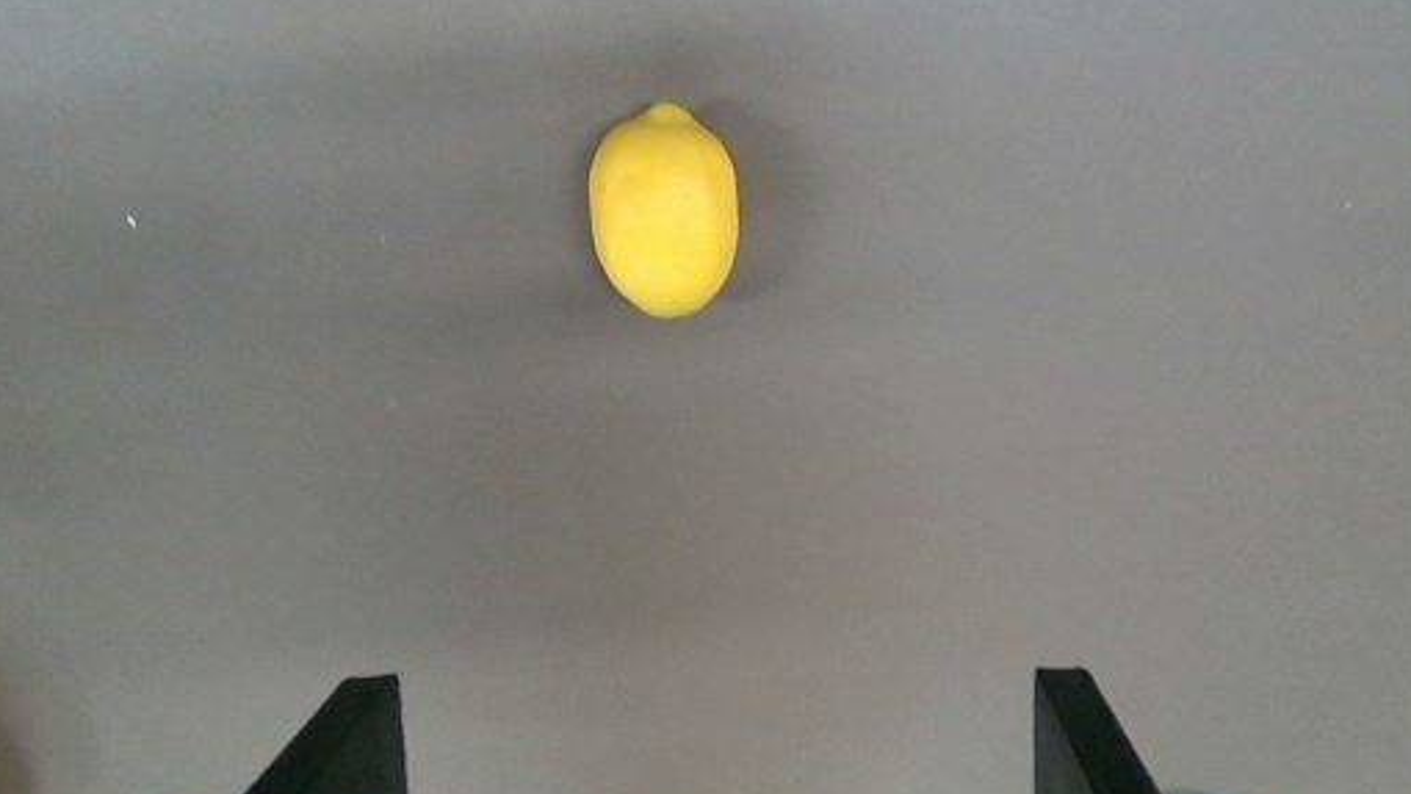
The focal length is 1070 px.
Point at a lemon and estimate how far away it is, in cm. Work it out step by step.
Location: (662, 197)
Opposite edges: (664, 103), (664, 316)
Size in pixels = 316 - 103 = 213 px
Physical size ≈ 8.9 cm
Distance from the camera = focal length × physical size / size in pixels = 1070 × 8.9 / 213 = 44.7 cm
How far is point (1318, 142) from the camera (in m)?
0.475
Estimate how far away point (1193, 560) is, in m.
0.538
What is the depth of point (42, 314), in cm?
51.3
